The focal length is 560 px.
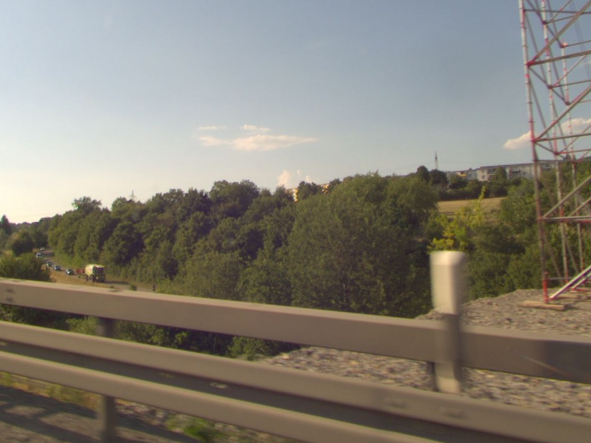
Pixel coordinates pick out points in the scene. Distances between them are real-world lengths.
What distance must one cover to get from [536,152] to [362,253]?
60.7 feet

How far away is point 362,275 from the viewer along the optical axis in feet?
117

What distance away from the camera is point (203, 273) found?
4574 centimetres

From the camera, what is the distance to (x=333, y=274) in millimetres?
31257

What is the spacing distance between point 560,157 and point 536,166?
326cm

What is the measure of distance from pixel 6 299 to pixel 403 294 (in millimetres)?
48582

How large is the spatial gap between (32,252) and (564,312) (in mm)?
61798

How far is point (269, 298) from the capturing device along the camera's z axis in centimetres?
3277

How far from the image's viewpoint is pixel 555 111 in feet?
61.3

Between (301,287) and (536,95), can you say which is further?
(301,287)

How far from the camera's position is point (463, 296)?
81062 mm

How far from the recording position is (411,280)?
3075 cm

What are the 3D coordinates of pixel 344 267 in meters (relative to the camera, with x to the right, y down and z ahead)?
(2.50, 2.36, 31.34)

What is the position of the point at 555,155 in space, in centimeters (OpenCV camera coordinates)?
(784, -198, 1852)

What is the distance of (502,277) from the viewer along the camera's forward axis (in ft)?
252

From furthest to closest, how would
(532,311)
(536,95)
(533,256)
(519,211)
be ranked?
(519,211), (533,256), (536,95), (532,311)

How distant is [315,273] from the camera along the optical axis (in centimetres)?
3095

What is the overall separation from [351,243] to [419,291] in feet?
15.5

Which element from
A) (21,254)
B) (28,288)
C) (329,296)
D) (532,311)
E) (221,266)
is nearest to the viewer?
(532,311)

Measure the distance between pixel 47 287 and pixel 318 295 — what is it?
43055 millimetres

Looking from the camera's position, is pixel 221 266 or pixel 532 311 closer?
pixel 532 311

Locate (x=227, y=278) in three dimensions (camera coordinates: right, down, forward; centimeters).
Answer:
(-539, 433, 4401)

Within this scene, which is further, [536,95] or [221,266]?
[221,266]
